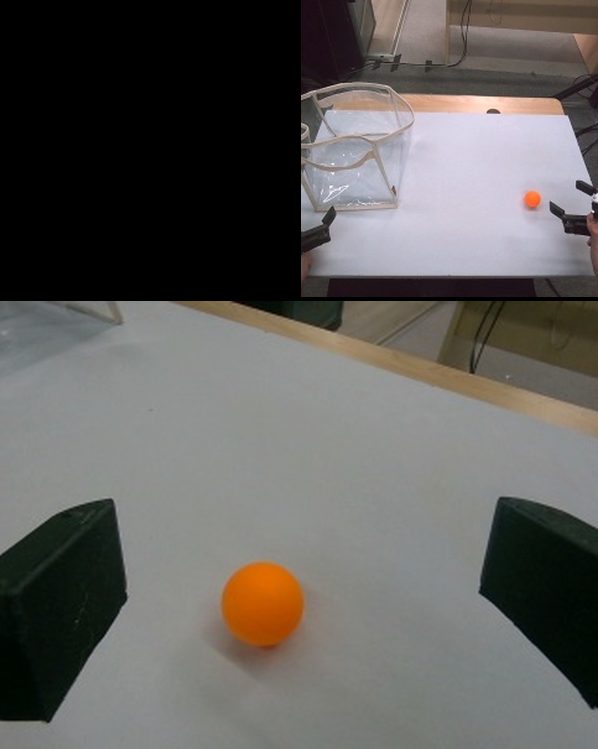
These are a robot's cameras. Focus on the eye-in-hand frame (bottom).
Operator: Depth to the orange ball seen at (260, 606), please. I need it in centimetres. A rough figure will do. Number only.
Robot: 18
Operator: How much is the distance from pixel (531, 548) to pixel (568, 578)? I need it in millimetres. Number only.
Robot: 9
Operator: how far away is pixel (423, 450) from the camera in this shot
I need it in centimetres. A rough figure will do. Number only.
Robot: 33
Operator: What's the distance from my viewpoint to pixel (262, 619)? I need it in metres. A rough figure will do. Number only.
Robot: 0.18
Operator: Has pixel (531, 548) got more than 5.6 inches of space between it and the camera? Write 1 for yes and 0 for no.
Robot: 0
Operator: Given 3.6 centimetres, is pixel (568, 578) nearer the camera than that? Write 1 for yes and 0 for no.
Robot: 0
